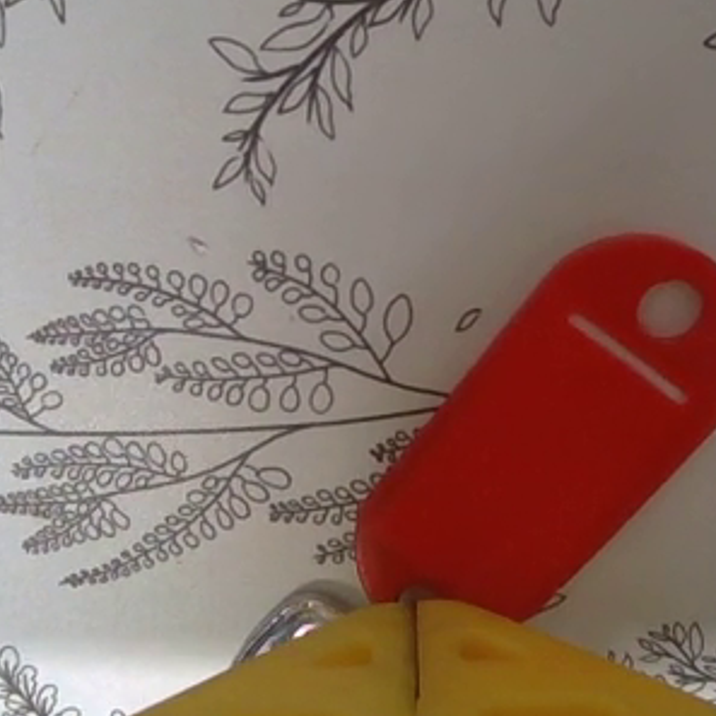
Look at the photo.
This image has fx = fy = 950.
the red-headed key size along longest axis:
0.044 m
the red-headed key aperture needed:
0.021 m
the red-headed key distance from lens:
0.090 m
